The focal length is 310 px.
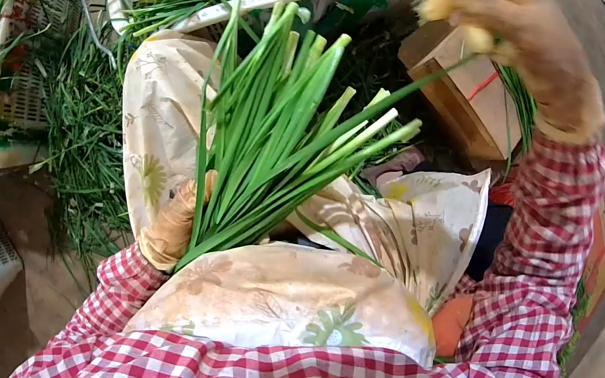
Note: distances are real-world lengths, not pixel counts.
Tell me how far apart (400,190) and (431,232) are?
0.221 m

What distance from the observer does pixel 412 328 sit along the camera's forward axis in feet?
0.772

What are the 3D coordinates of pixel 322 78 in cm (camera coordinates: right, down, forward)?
(1.8, -8.8, 23.6)

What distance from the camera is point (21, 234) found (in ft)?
2.378

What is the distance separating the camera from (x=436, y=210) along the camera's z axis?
18.75 inches

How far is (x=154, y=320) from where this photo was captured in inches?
8.58

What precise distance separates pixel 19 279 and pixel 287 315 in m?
1.159

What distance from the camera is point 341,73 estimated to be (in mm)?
716

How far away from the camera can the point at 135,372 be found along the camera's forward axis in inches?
5.54

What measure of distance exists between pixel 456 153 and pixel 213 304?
835mm

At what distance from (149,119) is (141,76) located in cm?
5.5

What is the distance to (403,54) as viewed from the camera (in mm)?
634

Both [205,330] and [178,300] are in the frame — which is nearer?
[205,330]

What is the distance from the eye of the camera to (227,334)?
0.193 m

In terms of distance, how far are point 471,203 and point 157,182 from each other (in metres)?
0.485

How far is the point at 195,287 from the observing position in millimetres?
229

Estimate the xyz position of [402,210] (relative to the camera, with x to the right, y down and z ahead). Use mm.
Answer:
(172, 40, 507)

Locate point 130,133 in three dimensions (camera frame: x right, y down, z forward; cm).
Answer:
(-21.6, -6.6, 33.7)

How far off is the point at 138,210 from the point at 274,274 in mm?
237
